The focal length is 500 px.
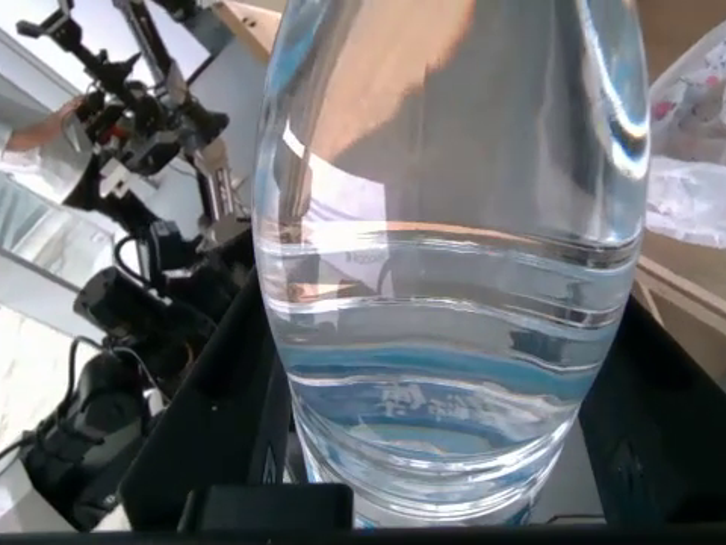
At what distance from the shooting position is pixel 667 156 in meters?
0.631

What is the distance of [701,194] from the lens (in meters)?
0.518

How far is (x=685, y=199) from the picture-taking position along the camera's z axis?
0.531 meters

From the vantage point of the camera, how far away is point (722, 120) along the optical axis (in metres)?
0.606

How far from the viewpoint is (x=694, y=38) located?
2.376ft

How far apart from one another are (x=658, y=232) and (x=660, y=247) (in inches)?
0.75

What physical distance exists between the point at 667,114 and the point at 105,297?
0.708 meters

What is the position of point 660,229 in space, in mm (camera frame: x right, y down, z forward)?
(369, -54, 603)

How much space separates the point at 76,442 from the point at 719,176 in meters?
0.726

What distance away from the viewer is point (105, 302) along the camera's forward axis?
1.656 ft

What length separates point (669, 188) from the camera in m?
0.537

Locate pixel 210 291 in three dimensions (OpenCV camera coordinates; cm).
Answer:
(-18.1, 2.2, 59.6)

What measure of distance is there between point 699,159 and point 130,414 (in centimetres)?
74.0

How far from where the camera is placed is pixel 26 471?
0.537 meters

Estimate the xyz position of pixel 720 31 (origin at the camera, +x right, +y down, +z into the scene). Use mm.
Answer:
(438, -296, 589)

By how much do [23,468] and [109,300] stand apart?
21.2 cm

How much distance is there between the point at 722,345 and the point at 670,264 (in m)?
0.571

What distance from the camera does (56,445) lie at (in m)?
0.531
